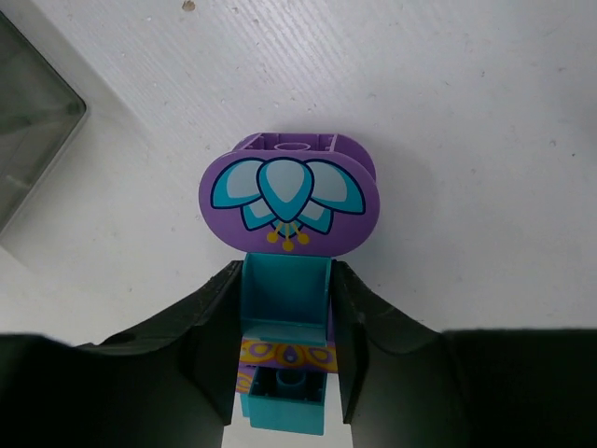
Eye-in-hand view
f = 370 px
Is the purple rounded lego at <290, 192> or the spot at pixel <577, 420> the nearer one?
the spot at pixel <577, 420>
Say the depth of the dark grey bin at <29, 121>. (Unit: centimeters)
about 15 cm
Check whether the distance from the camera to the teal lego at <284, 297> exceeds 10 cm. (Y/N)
Y
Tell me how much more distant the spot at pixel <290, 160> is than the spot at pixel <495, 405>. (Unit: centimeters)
about 9 cm
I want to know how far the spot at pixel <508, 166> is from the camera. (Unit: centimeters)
about 14 cm
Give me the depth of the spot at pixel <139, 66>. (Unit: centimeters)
about 16 cm
